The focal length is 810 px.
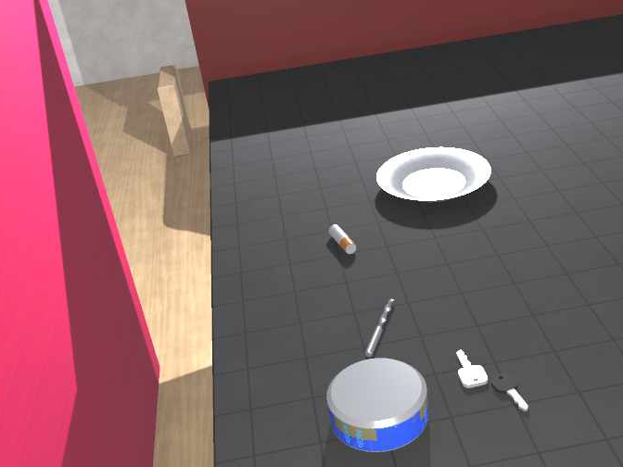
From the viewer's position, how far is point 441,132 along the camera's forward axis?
3.838ft

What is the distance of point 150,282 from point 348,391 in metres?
1.521

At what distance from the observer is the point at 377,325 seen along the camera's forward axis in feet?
2.616

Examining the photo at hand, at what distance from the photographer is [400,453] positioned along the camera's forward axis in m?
0.661

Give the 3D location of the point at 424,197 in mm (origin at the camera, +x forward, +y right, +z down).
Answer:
(1007, 141, -45)

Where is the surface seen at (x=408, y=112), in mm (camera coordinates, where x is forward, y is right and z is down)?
(1248, 150, -187)

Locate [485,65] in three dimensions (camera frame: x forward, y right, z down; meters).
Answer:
(1.376, 0.298, -0.289)

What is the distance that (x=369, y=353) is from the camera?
2.511ft

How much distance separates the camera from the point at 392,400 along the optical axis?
0.664 meters

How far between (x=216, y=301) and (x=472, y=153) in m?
0.404

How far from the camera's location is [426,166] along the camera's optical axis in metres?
1.074

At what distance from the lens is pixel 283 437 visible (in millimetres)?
695

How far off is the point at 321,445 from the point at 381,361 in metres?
0.089

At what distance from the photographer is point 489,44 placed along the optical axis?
1464mm

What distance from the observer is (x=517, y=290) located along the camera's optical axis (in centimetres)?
82.5

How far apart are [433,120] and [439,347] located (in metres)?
0.526

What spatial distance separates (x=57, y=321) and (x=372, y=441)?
625 millimetres
